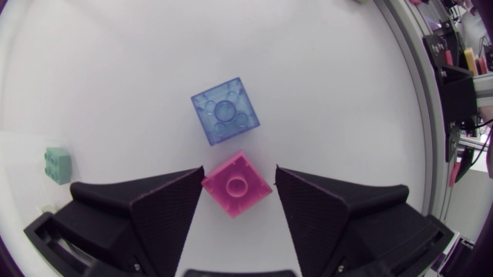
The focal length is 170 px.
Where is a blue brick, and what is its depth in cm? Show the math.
Pixel: (225, 111)
Edge pixels: (200, 121), (249, 101)
Size in the image = √((249 - 200)² + (121 - 101)²) = 53 px
Real size ≈ 3.1 cm
Distance = focal length × real size / size in the image = 170 × 3.1 / 53 = 9.9 cm
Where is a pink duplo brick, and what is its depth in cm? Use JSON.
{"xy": [236, 187], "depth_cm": 10.1}
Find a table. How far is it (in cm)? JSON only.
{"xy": [331, 85], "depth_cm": 12.5}
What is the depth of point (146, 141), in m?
0.120
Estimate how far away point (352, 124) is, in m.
0.125
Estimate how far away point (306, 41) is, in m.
0.124
